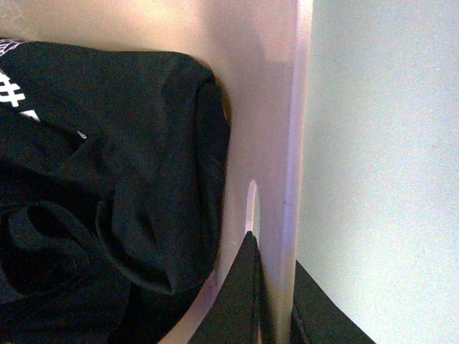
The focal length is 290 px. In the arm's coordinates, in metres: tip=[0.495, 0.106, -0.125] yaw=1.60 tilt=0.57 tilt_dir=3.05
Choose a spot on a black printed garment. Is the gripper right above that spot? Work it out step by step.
Black printed garment: pixel (113, 137)
Going straight down, the gripper lands at: (219, 203)
Gap right in the picture ~ -0.089 m
Gap up in the picture ~ 0.056 m
Picture right, in the arm's axes = (cos(yaw), sin(yaw)) = (cos(1.60), sin(1.60)) = (-0.029, 1.000)
Picture up, in the arm's axes = (-sin(yaw), cos(yaw)) = (-1.000, -0.029)
Move = gap right * picture right + gap up * picture up = -0.089 * (-0.029, 1.000) + 0.056 * (-1.000, -0.029) = (-0.053, -0.091) m
Target = tip + move = (0.495, 0.106) + (-0.053, -0.091) = (0.442, 0.015) m
Distance to move = sqrt((-0.053)**2 + (-0.091)**2) = 0.105 m
Lined up (within 0.02 m)? 0.105 >= 0.02, so no
